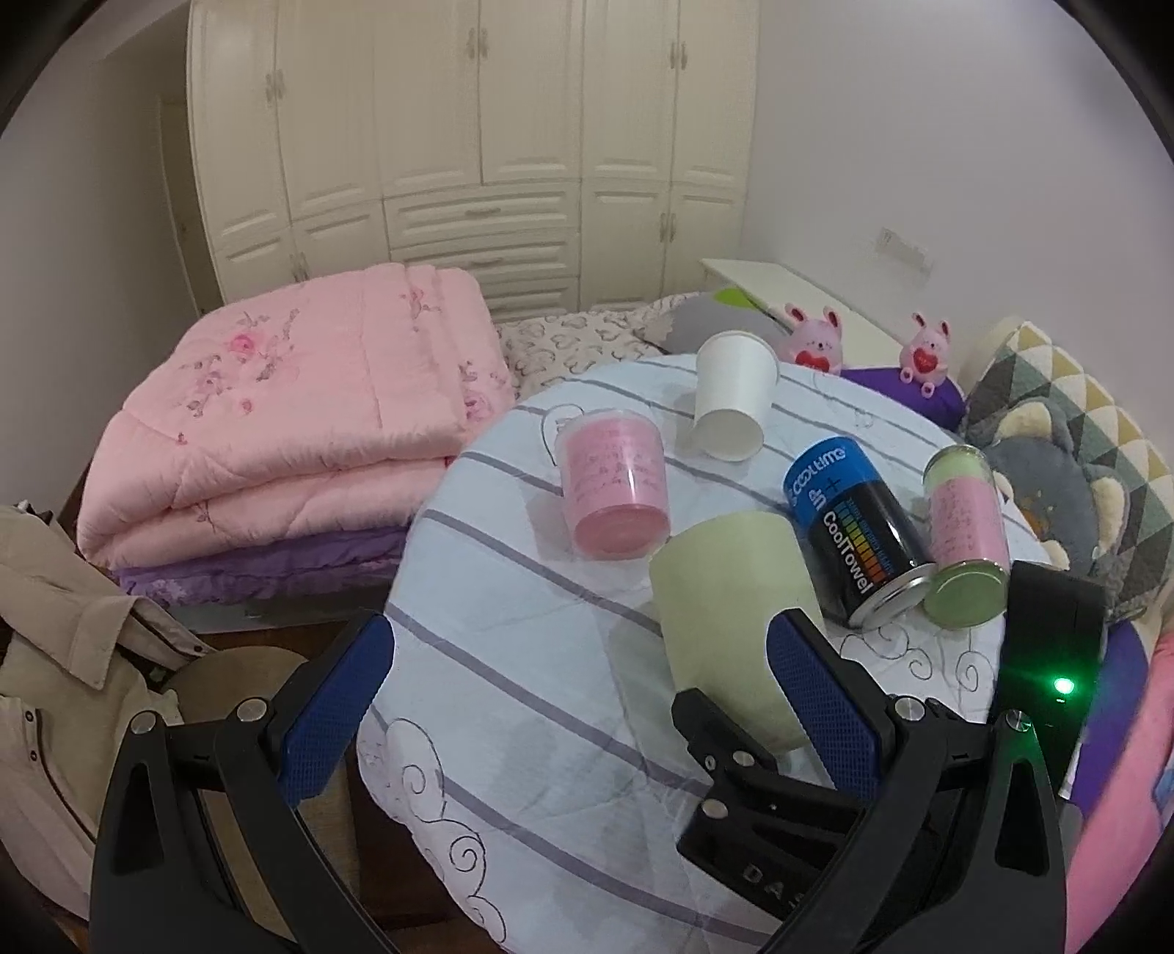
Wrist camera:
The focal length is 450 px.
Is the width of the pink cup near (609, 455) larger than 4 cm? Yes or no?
yes

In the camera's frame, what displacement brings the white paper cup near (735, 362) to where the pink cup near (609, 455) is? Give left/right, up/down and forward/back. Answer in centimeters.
left by 10.1 cm / down by 7.5 cm / back by 7.1 cm

